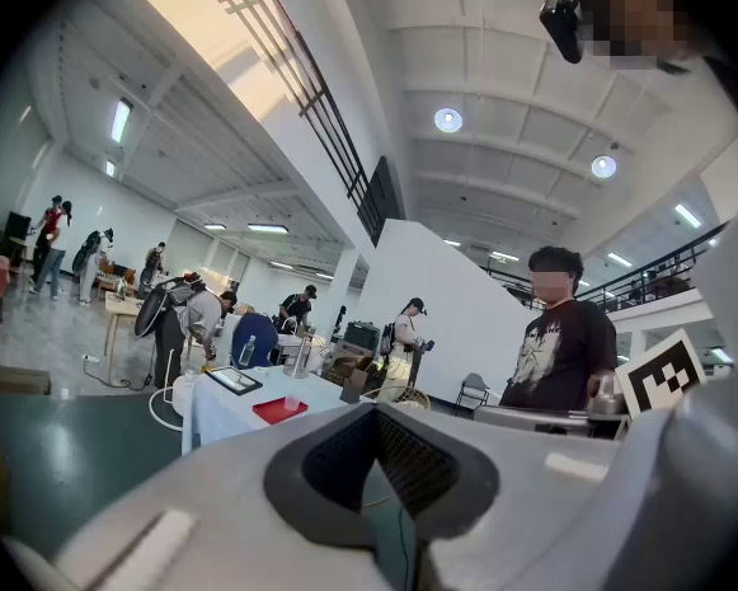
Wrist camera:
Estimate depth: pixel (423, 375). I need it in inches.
~131.1 inches.
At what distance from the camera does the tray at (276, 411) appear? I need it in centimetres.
~57.0 centimetres.
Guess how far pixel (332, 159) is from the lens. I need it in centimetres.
~241.9 centimetres.
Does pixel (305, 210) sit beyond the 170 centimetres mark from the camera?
Yes.
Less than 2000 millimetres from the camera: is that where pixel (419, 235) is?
No.
